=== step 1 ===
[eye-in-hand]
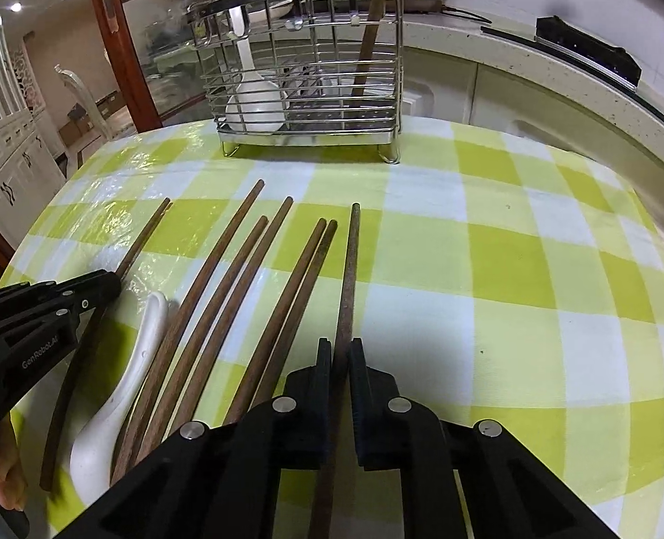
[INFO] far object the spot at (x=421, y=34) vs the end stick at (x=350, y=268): The spot at (x=421, y=34)
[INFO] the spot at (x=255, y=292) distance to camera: 15.5 cm
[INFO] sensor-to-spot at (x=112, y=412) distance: 10.9 cm
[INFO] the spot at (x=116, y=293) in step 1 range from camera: 15.7 cm
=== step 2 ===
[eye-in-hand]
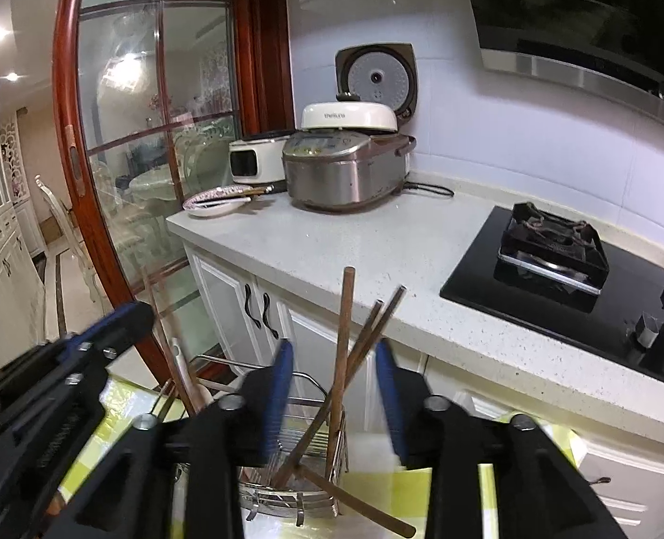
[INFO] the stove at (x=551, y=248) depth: 37.6 cm
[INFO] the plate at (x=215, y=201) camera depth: 72.2 cm
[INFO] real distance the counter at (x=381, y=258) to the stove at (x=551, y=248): 29.4 cm
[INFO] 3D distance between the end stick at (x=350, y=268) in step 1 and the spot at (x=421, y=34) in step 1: 35.2 cm
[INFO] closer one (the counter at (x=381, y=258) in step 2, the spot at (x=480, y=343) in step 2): The spot at (x=480, y=343) in step 2
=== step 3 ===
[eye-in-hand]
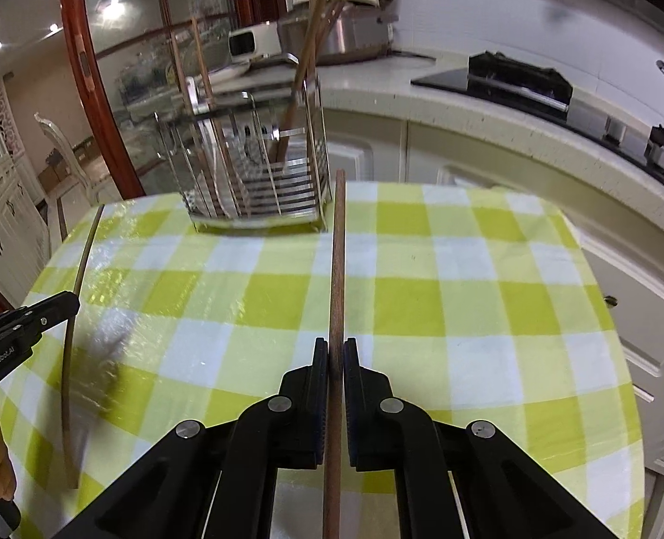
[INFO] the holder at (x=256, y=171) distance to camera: 24.3 cm
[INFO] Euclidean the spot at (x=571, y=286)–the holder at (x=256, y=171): 32.1 cm
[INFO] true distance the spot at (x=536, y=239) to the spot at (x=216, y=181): 34.0 cm
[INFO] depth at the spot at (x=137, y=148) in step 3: 166.5 cm
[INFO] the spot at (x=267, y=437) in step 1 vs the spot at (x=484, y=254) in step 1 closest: The spot at (x=267, y=437) in step 1
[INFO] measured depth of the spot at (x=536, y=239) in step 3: 26.5 cm
